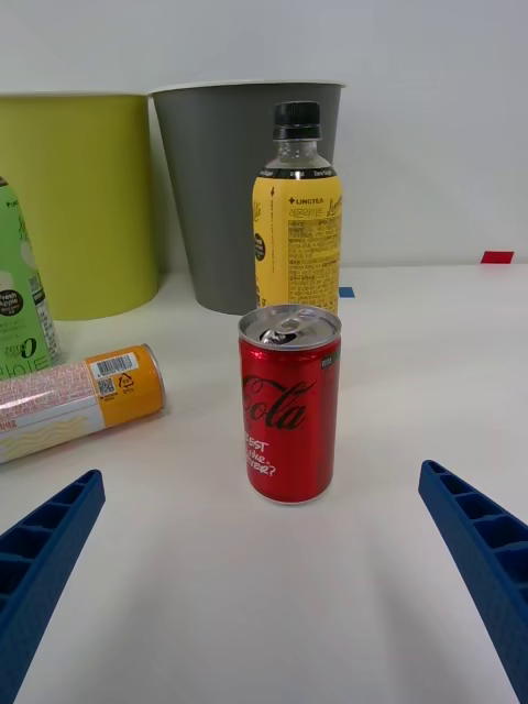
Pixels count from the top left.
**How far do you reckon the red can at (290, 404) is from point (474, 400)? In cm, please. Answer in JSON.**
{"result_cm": 19.5}

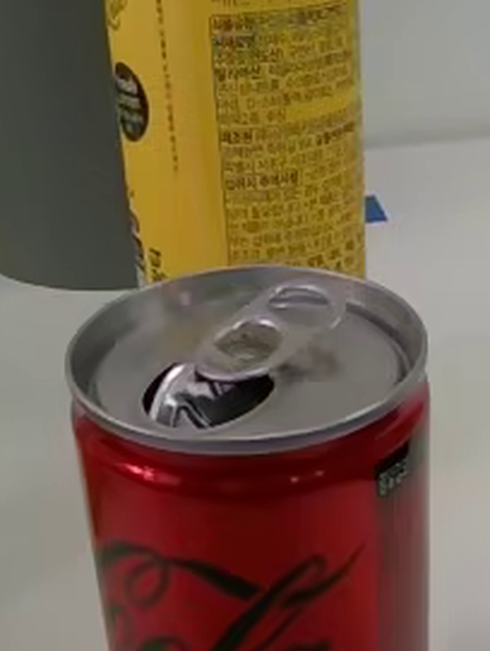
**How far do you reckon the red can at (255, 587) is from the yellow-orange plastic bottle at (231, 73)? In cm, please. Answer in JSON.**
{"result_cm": 12.1}

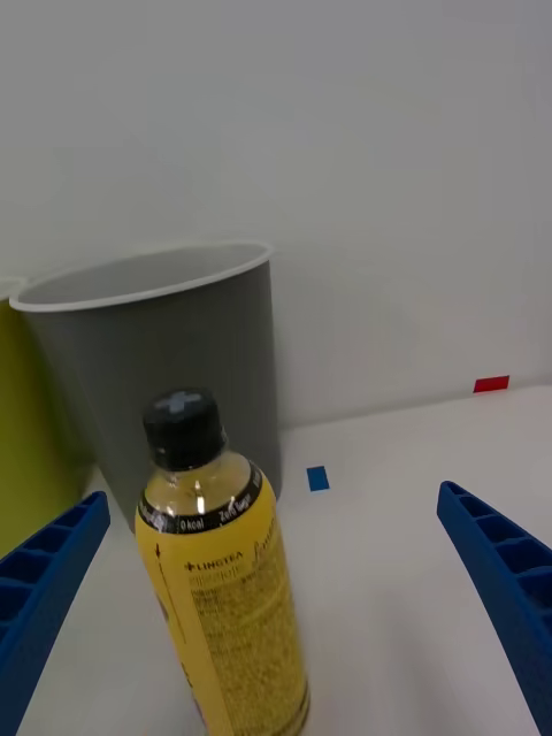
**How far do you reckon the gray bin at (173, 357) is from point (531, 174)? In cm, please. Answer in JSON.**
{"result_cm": 41.1}

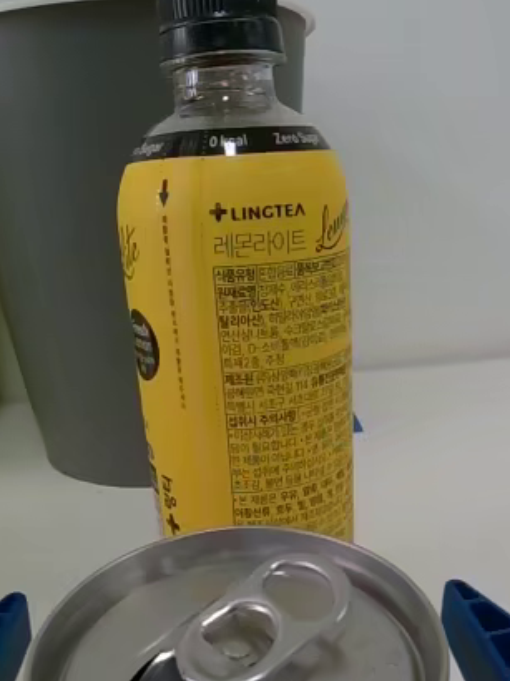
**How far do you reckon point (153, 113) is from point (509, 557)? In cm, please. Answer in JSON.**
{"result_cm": 23.9}

